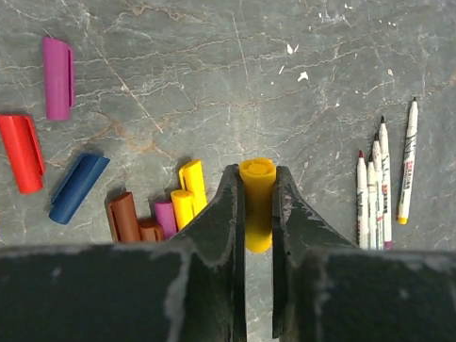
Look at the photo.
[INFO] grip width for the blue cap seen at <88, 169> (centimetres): 1.5
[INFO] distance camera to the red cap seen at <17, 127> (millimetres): 178
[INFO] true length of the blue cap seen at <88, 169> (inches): 1.6
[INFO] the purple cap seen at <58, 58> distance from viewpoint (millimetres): 186
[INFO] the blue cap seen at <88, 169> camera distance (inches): 7.9
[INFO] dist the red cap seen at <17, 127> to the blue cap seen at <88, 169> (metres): 0.040
